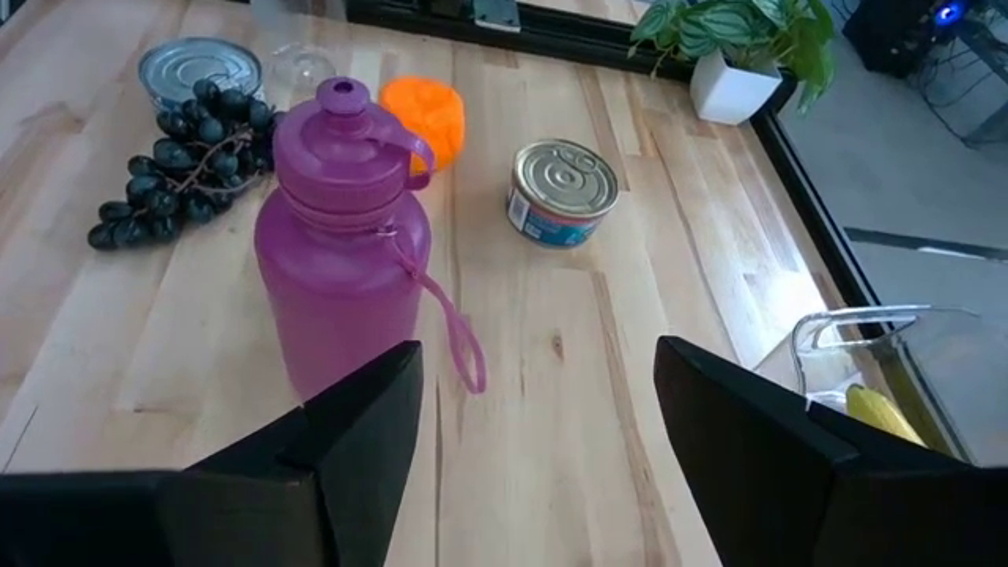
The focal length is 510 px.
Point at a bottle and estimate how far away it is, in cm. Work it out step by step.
Location: (339, 260)
Endpoints: (261, 268), (429, 227)
Span in the image = √((429 − 261)² + (268 − 227)²) = 173 px
Actual span ≈ 6.8 cm
Distance = focal length × actual span ÷ span in the image = 510 × 6.8 ÷ 173 = 20.0 cm
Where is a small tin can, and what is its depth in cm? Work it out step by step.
Location: (563, 194)
Endpoints: (511, 185), (615, 201)
Span in the image = √((615 − 511)² + (201 − 185)²) = 105 px
Actual span ≈ 8.2 cm
Distance = focal length × actual span ÷ span in the image = 510 × 8.2 ÷ 105 = 39.8 cm
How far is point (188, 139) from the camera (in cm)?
35.0
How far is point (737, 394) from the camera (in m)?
0.078
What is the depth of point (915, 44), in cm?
272.8
